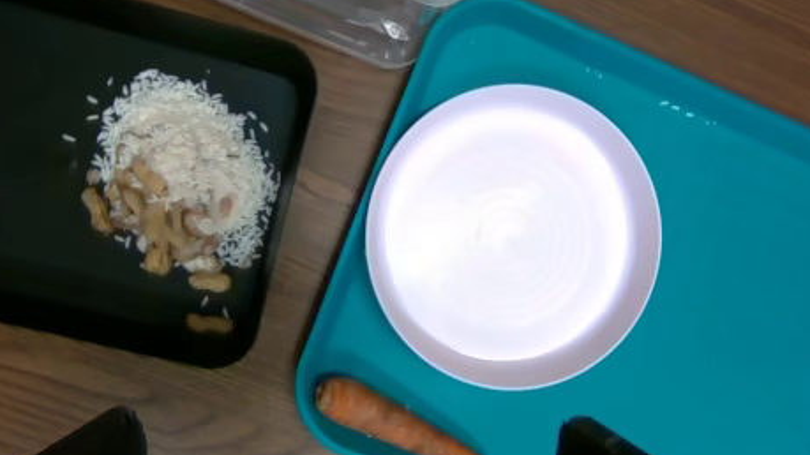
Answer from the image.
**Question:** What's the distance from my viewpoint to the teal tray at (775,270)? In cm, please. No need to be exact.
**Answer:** 39

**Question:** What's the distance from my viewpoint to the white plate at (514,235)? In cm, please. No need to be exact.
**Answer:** 37

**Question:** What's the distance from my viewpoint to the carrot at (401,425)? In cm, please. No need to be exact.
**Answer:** 34

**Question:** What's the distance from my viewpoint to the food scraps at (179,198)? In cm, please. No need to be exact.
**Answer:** 34

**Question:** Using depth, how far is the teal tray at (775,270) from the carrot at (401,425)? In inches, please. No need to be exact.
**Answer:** 11

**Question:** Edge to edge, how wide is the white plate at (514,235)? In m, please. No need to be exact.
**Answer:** 0.19

